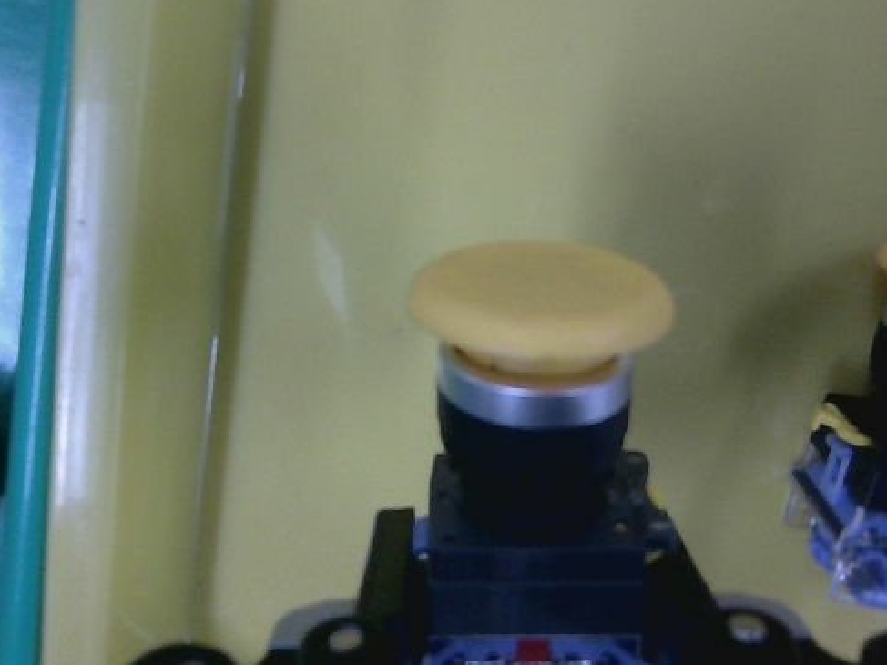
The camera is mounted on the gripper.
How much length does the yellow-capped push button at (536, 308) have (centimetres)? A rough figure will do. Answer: 4 cm
